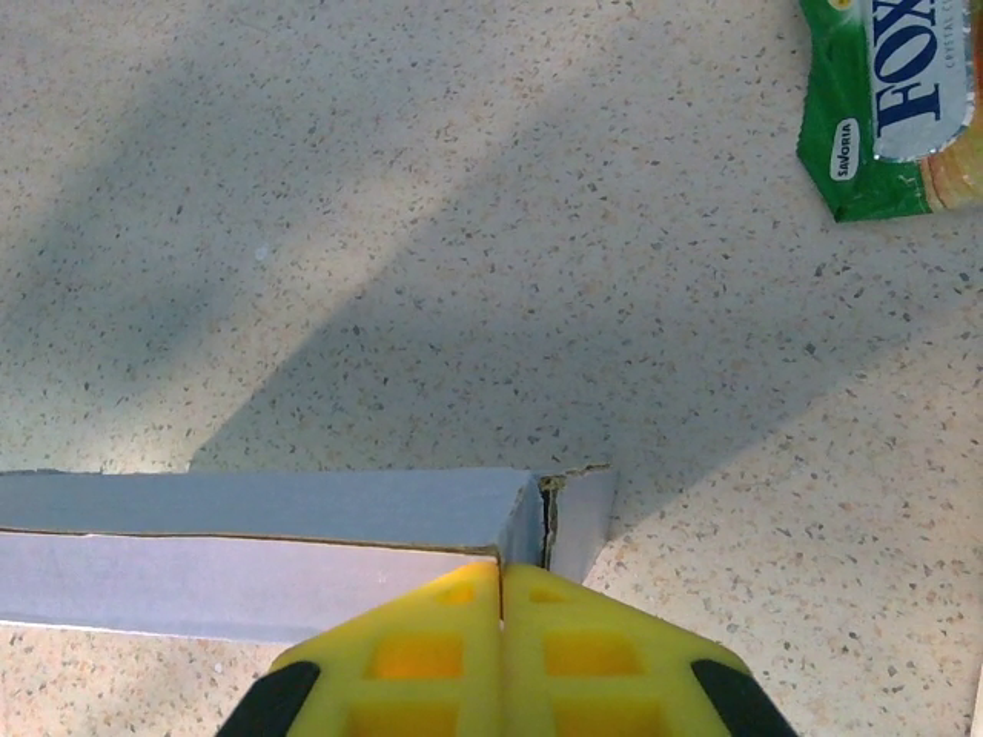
Relative to the jaws and in their own frame, the green snack bag at (x=900, y=92) is 14.7 centimetres to the right, 6.8 centimetres up and 17.5 centimetres forward.
Relative to the jaws and in their own frame, the box at (x=260, y=530) is 4.3 centimetres to the left, 0.1 centimetres up and 1.4 centimetres forward.
